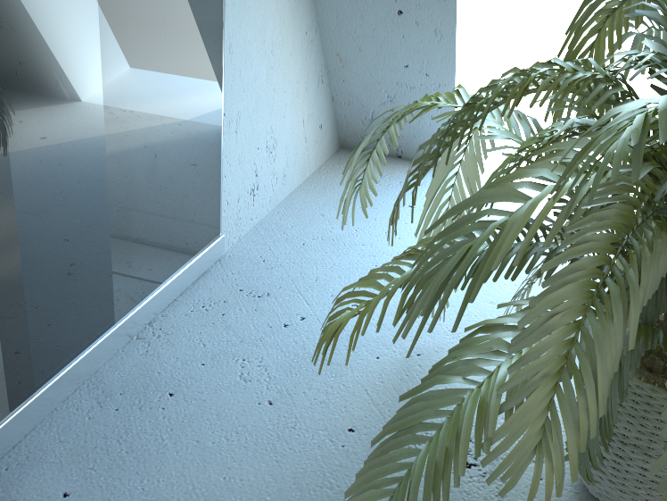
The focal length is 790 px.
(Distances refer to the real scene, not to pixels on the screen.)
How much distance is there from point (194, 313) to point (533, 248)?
908mm

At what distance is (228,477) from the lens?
1.29m

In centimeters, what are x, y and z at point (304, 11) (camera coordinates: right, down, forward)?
(-8, -68, 225)

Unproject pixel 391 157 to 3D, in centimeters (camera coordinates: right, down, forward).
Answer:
(21, -33, 284)

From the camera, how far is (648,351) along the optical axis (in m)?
1.22

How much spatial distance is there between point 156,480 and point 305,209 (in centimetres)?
120

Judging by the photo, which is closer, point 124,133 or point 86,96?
point 86,96

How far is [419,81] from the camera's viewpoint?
246 cm

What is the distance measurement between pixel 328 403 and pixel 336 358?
0.15m

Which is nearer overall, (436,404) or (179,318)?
(436,404)

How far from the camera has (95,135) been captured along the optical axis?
4.52 feet

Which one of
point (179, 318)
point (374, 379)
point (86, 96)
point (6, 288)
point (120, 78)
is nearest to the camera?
point (6, 288)

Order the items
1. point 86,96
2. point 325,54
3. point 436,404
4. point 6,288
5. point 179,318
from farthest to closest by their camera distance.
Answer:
1. point 325,54
2. point 179,318
3. point 86,96
4. point 6,288
5. point 436,404

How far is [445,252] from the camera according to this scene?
1011 mm

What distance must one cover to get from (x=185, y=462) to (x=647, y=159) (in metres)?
0.86

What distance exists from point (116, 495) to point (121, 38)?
0.77m

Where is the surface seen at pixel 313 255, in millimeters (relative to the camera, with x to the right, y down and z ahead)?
(-52, 14, 2063)

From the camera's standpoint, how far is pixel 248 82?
197 centimetres

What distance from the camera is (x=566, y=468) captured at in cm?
137

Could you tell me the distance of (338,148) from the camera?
2.88 m

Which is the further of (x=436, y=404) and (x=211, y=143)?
(x=211, y=143)

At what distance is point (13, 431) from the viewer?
1.30 m

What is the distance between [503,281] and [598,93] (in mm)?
1014
